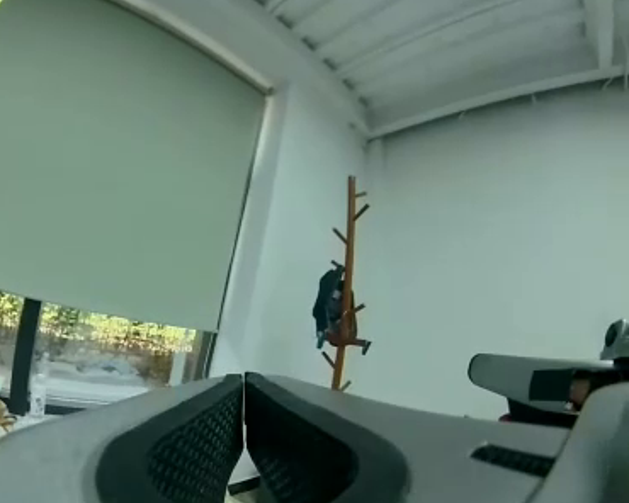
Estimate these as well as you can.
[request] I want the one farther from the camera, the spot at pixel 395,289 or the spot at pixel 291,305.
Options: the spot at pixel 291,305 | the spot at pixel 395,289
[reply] the spot at pixel 395,289
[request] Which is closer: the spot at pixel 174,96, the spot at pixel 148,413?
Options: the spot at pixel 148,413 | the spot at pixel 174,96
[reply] the spot at pixel 148,413
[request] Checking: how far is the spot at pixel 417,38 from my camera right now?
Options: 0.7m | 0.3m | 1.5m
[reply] 1.5m
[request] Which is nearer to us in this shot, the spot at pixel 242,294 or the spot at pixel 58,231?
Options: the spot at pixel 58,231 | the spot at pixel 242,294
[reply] the spot at pixel 58,231
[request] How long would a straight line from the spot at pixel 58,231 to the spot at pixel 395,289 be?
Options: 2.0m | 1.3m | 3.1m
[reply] 2.0m
